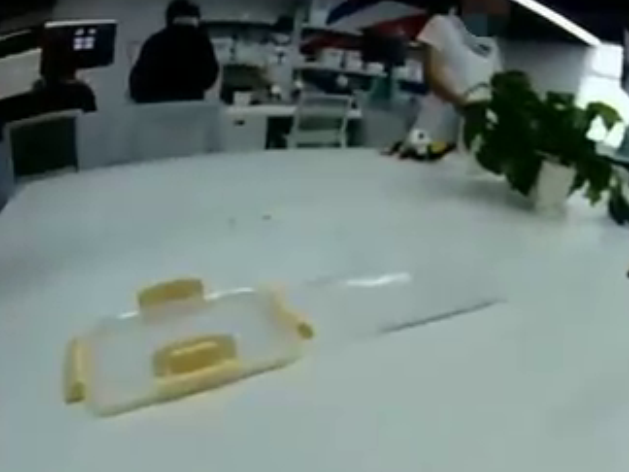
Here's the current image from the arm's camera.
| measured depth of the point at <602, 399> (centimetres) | 24.8 |
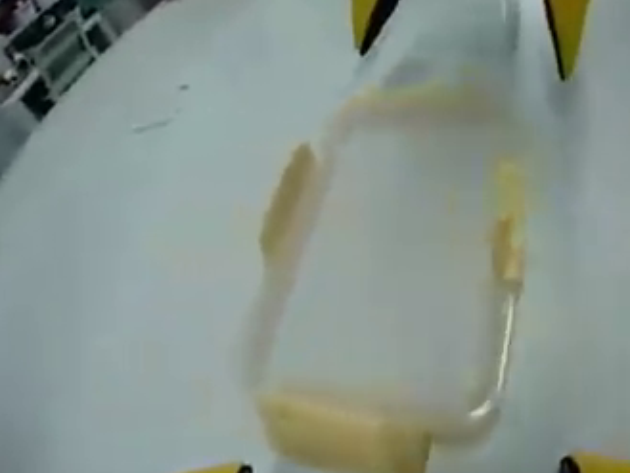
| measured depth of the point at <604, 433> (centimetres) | 10.1 |
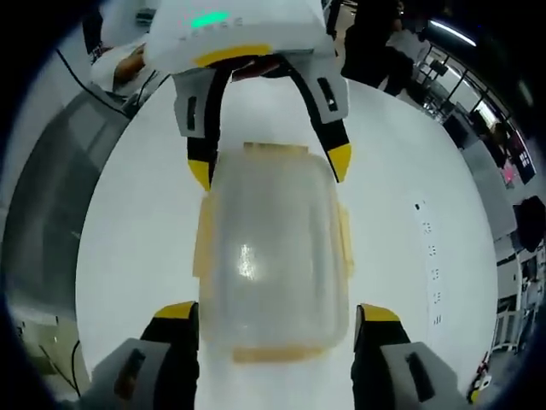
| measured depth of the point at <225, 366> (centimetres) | 14.1 |
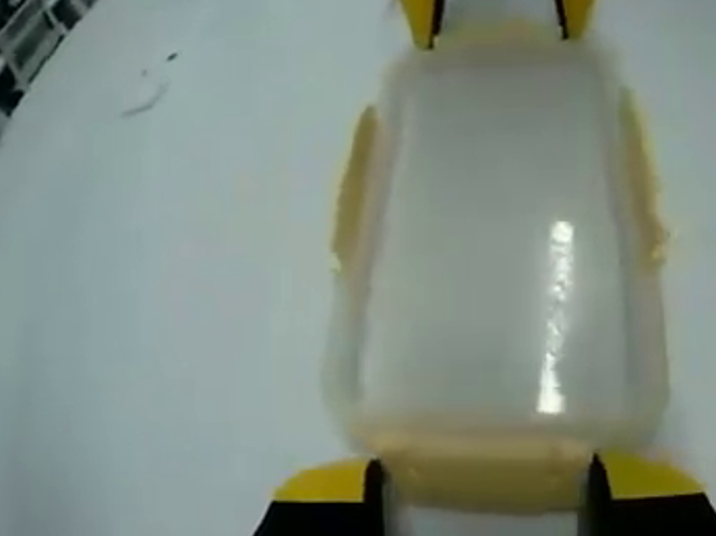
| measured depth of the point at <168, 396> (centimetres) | 18.3 |
